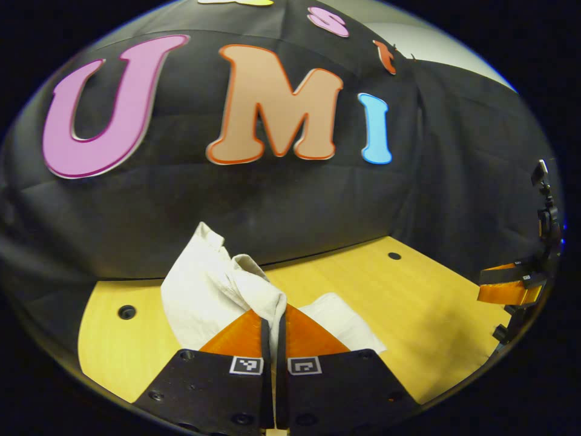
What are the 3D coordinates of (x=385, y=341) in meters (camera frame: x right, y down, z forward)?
(0.195, 0.271, 0.274)

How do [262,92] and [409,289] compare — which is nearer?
[262,92]

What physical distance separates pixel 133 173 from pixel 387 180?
0.678 metres

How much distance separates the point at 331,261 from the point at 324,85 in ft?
1.763

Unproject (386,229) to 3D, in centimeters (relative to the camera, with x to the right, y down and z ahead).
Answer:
(37.7, 4.8, 69.4)

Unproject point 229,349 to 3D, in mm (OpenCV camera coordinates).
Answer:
(-27, 69, 67)

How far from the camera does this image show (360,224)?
58.0cm

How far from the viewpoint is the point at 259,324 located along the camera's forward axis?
96 mm

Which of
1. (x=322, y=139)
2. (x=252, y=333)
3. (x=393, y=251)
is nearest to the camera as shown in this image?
(x=252, y=333)

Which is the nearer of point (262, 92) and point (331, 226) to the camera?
point (262, 92)

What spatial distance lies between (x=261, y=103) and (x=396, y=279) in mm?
594

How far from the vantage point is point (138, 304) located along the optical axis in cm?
30.2

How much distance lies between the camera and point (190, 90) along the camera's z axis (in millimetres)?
209

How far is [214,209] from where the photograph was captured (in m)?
0.336

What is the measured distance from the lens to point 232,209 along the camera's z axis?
356 millimetres

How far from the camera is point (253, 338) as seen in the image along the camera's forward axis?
0.079 meters

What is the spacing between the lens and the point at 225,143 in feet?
0.959

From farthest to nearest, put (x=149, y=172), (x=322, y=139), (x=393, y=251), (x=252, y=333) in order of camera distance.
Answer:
(x=393, y=251), (x=322, y=139), (x=149, y=172), (x=252, y=333)

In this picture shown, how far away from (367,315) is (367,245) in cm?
36.9

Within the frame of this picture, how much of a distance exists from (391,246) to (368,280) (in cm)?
27.4

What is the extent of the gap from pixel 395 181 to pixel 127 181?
74.6 centimetres

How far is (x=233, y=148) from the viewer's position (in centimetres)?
30.4

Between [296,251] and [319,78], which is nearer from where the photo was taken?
[319,78]
